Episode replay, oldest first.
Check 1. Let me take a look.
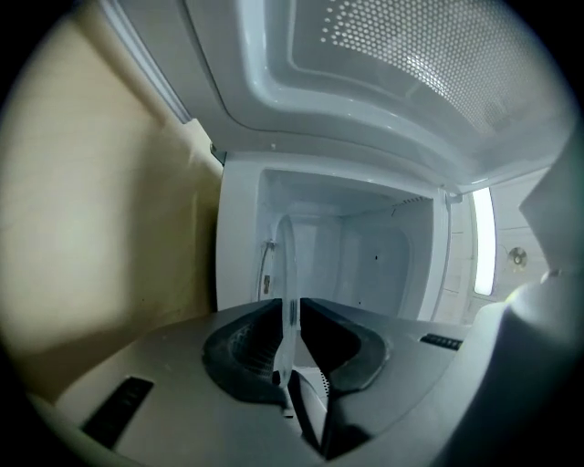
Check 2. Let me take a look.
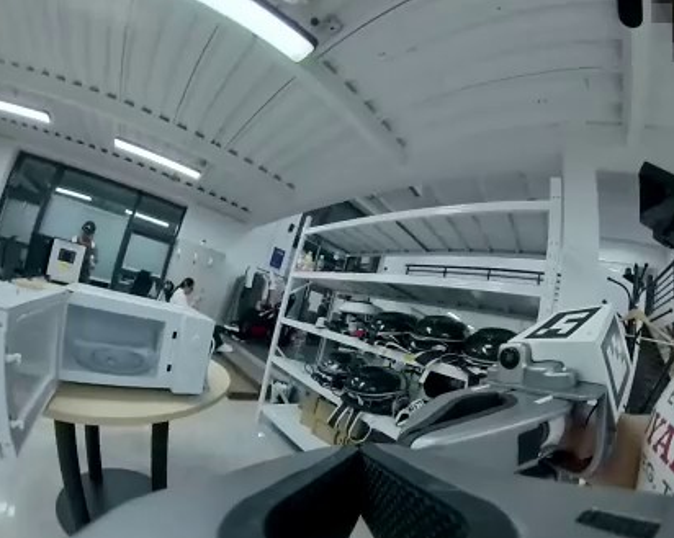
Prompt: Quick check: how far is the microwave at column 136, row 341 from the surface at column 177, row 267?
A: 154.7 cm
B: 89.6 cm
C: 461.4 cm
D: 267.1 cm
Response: C

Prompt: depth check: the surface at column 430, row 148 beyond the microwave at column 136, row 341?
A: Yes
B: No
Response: A

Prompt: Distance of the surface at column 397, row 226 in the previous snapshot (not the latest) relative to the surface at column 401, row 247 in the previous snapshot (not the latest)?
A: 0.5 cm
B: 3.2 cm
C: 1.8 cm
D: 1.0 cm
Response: B

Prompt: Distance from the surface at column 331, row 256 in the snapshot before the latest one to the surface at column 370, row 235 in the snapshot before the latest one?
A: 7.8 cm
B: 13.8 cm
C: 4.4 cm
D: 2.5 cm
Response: B

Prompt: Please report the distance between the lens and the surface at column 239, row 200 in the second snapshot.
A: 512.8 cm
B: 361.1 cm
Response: A

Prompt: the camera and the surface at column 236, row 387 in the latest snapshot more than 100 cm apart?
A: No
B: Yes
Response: B

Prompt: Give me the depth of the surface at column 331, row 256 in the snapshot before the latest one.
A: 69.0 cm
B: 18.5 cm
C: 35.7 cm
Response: C

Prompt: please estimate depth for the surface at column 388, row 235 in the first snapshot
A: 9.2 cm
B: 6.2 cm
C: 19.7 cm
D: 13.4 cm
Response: C

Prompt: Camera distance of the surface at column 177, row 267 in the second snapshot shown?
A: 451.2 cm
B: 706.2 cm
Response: A

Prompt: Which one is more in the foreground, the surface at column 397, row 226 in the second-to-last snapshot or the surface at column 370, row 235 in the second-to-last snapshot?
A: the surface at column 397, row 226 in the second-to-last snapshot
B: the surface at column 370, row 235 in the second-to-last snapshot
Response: A

